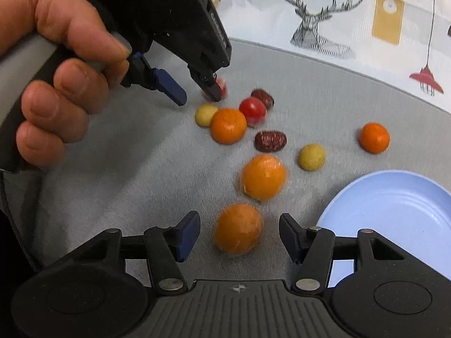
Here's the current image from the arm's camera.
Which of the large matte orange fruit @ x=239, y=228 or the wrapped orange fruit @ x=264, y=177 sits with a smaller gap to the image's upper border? the wrapped orange fruit
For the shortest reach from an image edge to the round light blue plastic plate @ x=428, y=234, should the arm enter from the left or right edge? right
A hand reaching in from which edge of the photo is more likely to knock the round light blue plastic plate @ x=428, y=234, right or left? right
